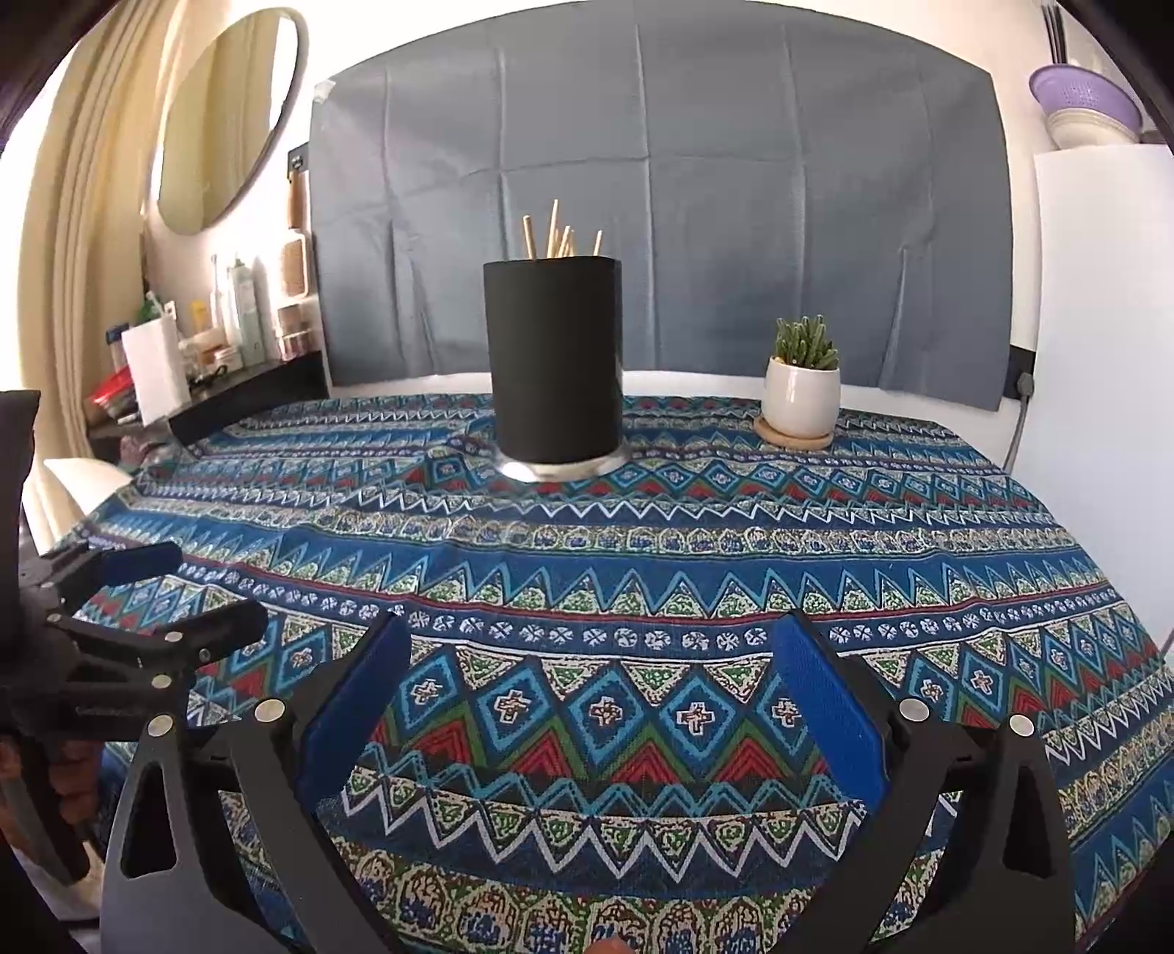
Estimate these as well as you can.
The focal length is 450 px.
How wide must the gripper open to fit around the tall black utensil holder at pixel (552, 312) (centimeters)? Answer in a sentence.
From the image, the width of the tall black utensil holder at pixel (552, 312) is estimated at 9.7 cm.
